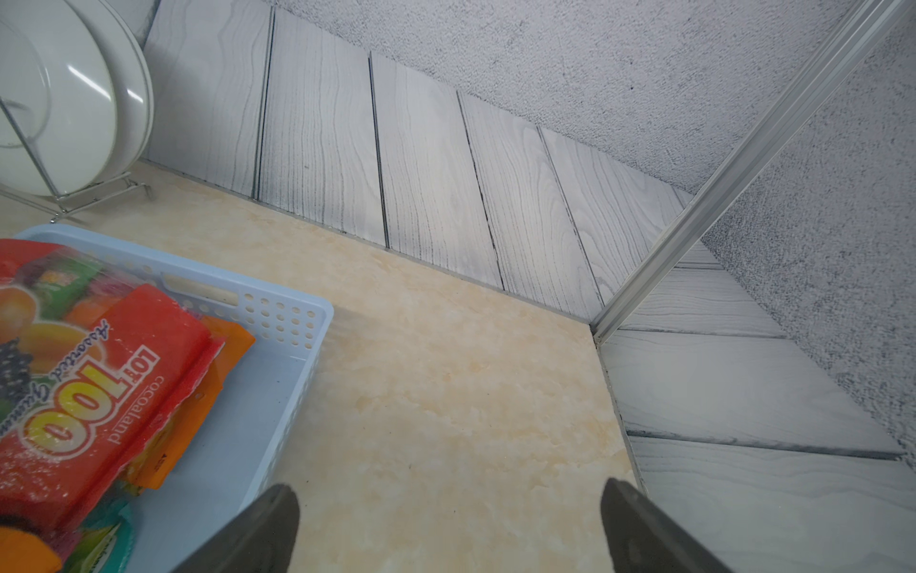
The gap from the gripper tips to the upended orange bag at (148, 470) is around 27 cm.
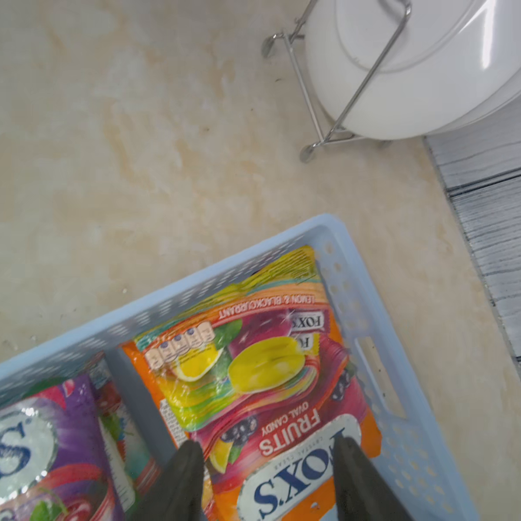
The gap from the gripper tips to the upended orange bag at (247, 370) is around 9 cm.
